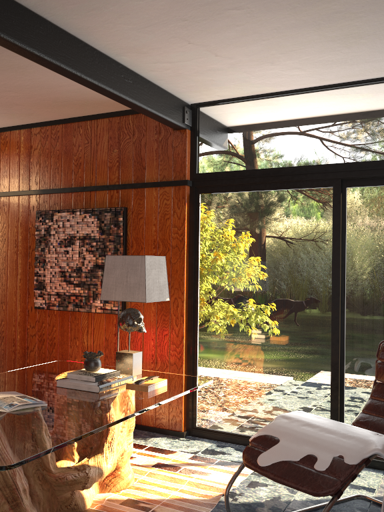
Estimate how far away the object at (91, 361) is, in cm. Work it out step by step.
Edge pixels: (92, 351), (92, 372)
True size ≈ 11.4 cm
Size in pixels = 372 − 351 = 21 px
Focal length ≈ 590 px
Distance from the camera = focal length × true size / size in pixels = 590 × 11.4 / 21 = 320.3 cm
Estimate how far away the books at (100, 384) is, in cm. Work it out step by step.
Edge pixels: (56, 386), (132, 381)
True size ≈ 42.5 cm
Size in pixels = √((132 − 56)² + (386 − 381)²) = 76 px
Distance from the camera = focal length × true size / size in pixels = 590 × 42.5 / 76 = 329.9 cm
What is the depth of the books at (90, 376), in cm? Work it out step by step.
Edge pixels: (66, 376), (119, 374)
True size ≈ 29.7 cm
Size in pixels = √((119 − 66)² + (376 − 374)²) = 53 px
Distance from the camera = focal length × true size / size in pixels = 590 × 29.7 / 53 = 330.6 cm
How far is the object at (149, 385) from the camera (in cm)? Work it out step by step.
Edge pixels: (126, 384), (166, 386)
True size ≈ 22.5 cm
Size in pixels = √((166 − 126)² + (386 − 384)²) = 40 px
Distance from the camera = focal length × true size / size in pixels = 590 × 22.5 / 40 = 331.9 cm
